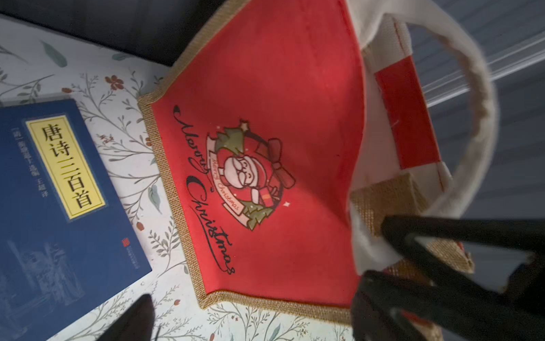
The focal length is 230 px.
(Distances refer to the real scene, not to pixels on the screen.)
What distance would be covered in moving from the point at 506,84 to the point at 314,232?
0.571m

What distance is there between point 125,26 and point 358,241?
0.325 meters

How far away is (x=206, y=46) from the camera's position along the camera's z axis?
189mm

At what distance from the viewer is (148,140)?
268 millimetres

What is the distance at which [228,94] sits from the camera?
7.41 inches

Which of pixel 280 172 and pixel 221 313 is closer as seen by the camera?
pixel 280 172

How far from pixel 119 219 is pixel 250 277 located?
0.471 feet

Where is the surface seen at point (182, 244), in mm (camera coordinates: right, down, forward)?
(-109, 83, 266)

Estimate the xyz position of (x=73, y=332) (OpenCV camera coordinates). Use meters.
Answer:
(-0.177, 0.135, 0.187)

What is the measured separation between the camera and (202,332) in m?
0.260

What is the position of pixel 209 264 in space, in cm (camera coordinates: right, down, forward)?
(-7.1, 9.9, 25.2)

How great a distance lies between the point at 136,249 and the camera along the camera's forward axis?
0.223 metres

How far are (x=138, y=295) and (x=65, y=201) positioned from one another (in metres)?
0.112

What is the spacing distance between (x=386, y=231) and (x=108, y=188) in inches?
9.67

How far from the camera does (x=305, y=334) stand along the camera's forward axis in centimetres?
36.5

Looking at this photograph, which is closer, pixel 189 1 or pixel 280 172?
pixel 280 172

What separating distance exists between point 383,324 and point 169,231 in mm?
243

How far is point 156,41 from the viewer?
291 millimetres

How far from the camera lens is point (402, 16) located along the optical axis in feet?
0.443

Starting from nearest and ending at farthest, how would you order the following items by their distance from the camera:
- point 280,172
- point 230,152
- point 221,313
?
point 280,172 → point 230,152 → point 221,313

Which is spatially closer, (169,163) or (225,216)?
(225,216)

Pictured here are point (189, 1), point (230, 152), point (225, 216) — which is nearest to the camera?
point (230, 152)

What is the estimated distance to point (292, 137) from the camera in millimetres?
164
